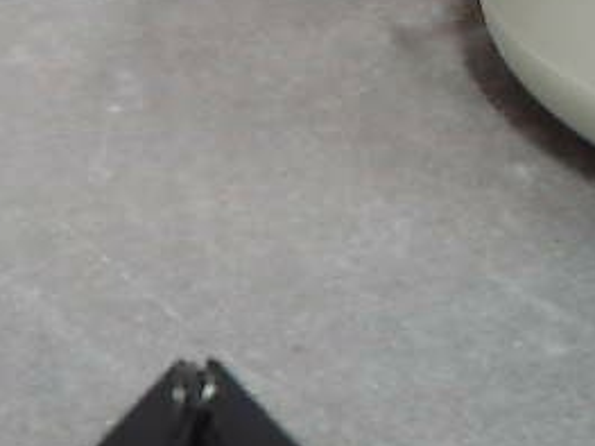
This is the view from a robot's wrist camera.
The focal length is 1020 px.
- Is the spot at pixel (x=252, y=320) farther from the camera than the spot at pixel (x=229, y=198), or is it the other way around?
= spot at pixel (x=229, y=198)
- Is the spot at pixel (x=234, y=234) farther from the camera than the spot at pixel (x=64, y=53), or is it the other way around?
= spot at pixel (x=64, y=53)
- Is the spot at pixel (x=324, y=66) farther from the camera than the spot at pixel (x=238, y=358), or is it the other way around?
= spot at pixel (x=324, y=66)
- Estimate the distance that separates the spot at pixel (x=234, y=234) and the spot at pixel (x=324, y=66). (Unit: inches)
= 4.2
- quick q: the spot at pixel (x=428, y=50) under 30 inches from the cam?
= Yes.
